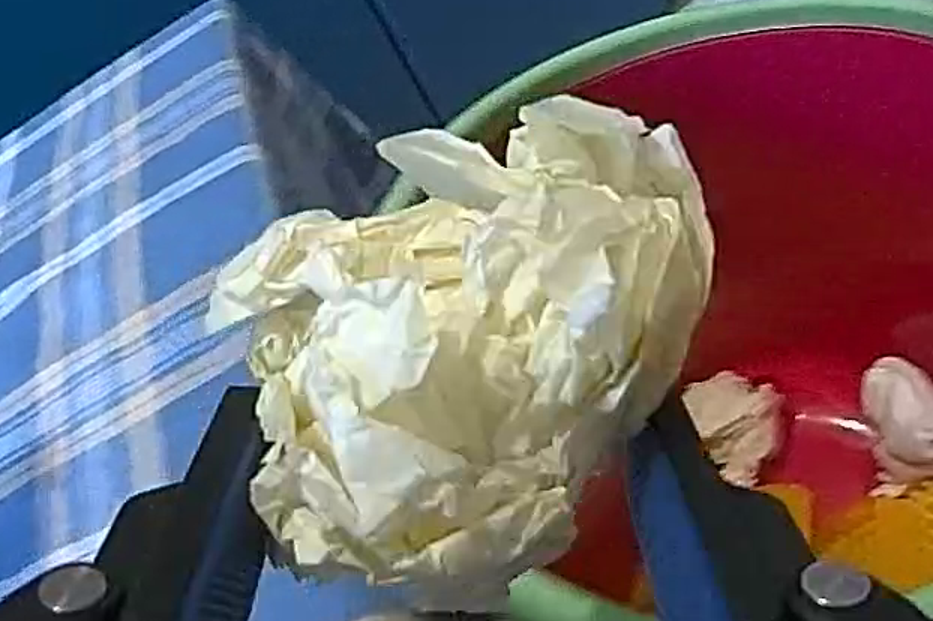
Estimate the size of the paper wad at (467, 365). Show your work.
Actual size ≈ 5.1 cm
Endpoints: (260, 417), (702, 308)
Size in pixels = √((702 - 260)² + (417 - 308)²) = 455 px
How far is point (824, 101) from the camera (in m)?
0.338
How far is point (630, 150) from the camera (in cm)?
11.0
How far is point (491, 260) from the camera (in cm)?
9.8
